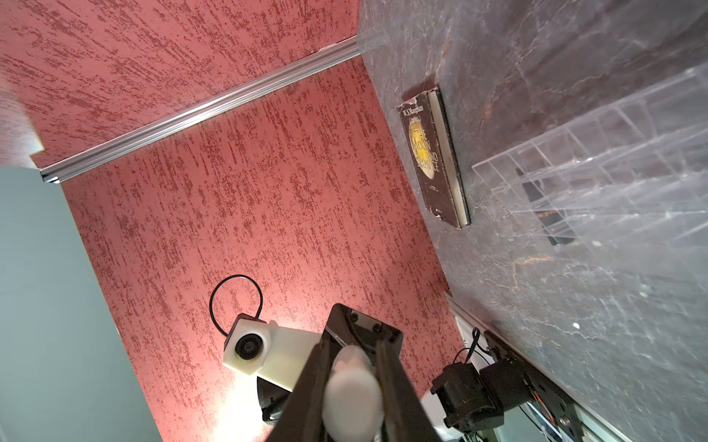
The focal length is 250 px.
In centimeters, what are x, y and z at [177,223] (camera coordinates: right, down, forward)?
(-49.2, 2.0, 71.3)

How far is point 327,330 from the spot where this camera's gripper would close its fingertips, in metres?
0.126

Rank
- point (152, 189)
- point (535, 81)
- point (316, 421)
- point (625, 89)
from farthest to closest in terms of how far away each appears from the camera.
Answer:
point (152, 189) → point (535, 81) → point (625, 89) → point (316, 421)

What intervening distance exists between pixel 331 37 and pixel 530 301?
70.6cm

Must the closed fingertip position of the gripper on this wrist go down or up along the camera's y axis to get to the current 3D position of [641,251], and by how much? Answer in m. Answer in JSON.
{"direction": "up", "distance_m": 0.026}

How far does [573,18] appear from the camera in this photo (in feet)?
0.558

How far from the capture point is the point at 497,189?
0.320m

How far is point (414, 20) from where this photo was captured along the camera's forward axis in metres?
0.361

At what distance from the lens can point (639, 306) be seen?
0.658ft

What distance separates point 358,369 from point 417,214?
690 millimetres

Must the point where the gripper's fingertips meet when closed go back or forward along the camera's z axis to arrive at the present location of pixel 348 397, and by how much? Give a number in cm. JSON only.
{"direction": "back", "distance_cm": 2.4}

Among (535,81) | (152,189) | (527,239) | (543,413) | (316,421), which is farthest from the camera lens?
(152,189)

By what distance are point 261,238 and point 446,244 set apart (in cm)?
50.1

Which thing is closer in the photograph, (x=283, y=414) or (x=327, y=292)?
(x=283, y=414)

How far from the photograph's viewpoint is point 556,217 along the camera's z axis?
0.809 ft

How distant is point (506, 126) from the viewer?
265mm

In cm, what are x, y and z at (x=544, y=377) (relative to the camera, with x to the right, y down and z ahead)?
(29.5, 22.7, 37.3)

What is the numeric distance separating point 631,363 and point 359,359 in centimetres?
30.3

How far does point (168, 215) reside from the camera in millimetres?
712

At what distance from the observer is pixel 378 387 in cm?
7.3

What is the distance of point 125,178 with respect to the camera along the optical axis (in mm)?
708

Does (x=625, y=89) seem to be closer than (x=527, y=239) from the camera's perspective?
Yes

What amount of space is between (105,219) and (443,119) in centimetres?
91.2

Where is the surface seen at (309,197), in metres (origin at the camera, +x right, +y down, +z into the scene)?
(-0.116, -0.050, 0.725)

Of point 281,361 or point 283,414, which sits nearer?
point 283,414

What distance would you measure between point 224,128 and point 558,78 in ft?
2.467

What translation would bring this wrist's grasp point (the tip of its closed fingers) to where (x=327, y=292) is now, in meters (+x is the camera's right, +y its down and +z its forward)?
(-0.064, 0.157, 0.633)
